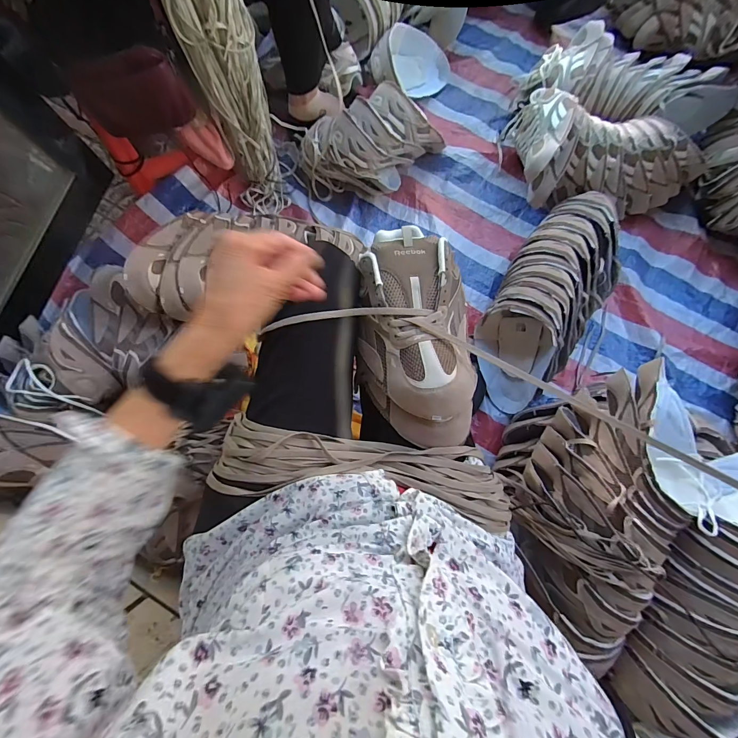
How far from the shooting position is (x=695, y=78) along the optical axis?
91.7 cm

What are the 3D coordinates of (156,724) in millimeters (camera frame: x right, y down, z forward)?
(-106, 176, 172)

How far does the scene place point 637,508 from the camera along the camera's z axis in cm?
53.6

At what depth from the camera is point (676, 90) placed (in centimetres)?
90.4

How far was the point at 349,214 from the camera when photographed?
95.3 cm

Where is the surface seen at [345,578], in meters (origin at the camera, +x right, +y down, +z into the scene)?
(-0.017, 0.145, 0.243)

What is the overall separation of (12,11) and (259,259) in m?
0.726

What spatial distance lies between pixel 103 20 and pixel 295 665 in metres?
0.939

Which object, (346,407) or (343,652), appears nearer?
(343,652)

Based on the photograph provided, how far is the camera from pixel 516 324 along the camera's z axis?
2.756ft

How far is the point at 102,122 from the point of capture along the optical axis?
0.755 metres

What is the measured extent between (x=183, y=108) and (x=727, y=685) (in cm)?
136.1

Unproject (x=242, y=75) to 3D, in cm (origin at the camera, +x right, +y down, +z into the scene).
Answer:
(-26.2, -60.3, 71.8)

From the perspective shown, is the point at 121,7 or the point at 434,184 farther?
the point at 434,184

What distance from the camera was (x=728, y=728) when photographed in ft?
1.737

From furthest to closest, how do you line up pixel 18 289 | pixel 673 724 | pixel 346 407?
pixel 18 289 > pixel 673 724 > pixel 346 407

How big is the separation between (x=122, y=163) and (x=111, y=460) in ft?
3.077

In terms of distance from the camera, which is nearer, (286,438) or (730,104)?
(286,438)

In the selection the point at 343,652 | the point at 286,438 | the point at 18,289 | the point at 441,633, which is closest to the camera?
the point at 343,652

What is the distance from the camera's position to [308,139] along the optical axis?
2.898ft

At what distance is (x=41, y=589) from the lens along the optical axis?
22.2cm

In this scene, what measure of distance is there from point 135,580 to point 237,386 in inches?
23.41

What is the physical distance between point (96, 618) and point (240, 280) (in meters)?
0.270
